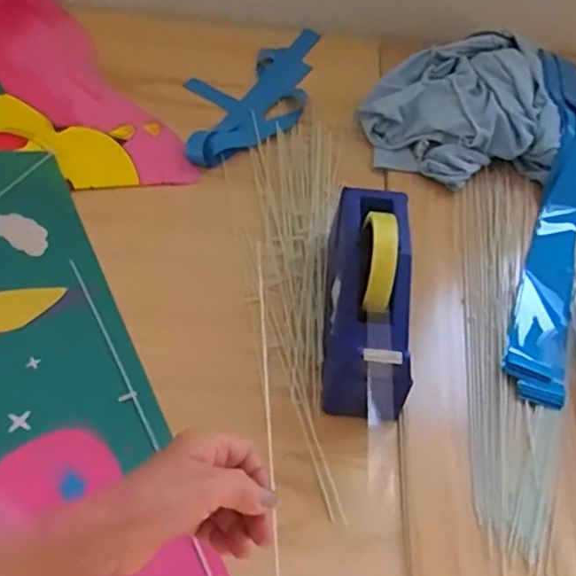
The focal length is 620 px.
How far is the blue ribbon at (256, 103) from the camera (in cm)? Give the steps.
Edge pixels: (187, 158), (318, 35)
True size ~ 23.0 cm
Size in pixels = sqrt((318 - 187)**2 + (158 - 35)**2) = 180 px
Distance from the camera = focal length * true size / size in pixels = 620 * 23.0 / 180 = 79.2 cm
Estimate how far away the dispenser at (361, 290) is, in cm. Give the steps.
Edge pixels: (374, 189), (365, 419)
True size ~ 21.0 cm
Size in pixels = sqrt((374 - 365)**2 + (419 - 189)**2) = 230 px
Distance from the camera = focal length * true size / size in pixels = 620 * 21.0 / 230 = 56.6 cm
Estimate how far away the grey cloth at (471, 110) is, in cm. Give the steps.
Edge pixels: (358, 112), (558, 113)
True size ~ 24.8 cm
Size in pixels = sqrt((558 - 358)**2 + (113 - 112)**2) = 200 px
Distance from the camera = focal length * true size / size in pixels = 620 * 24.8 / 200 = 76.9 cm
